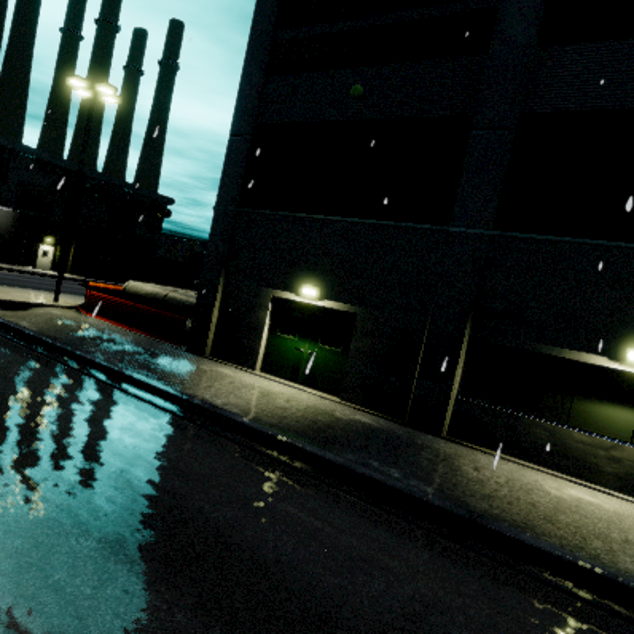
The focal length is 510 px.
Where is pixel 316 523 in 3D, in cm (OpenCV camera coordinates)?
(-5, 266, 665)

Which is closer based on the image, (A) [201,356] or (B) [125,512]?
(B) [125,512]

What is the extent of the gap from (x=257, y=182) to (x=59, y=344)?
26.6 ft

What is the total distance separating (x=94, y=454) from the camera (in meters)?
6.94

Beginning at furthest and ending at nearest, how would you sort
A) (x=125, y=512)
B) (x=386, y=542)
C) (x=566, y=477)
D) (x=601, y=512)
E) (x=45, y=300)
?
(x=45, y=300), (x=566, y=477), (x=601, y=512), (x=386, y=542), (x=125, y=512)

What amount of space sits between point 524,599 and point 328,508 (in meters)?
2.46

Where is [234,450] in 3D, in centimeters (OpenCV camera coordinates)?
(-145, 230, 869)

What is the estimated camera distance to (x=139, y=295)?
2070 centimetres

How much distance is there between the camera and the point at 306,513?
270 inches

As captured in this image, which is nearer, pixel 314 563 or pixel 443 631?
pixel 443 631

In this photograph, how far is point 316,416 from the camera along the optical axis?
12594 mm

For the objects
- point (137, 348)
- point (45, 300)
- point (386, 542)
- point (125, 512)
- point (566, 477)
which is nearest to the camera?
point (125, 512)

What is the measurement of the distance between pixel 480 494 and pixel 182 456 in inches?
228

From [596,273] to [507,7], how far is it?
22.3ft

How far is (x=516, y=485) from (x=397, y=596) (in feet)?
19.6

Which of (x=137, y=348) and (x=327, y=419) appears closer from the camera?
(x=327, y=419)

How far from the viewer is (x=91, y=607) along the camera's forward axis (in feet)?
12.9

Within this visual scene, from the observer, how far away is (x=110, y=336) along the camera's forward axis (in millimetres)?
17261

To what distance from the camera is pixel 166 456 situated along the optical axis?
7.59 metres

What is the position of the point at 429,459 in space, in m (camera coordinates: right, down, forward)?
(2.28, 3.01, 11.19)

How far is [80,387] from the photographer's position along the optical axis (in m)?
10.1

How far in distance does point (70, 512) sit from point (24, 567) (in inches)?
43.9

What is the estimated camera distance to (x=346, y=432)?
472 inches
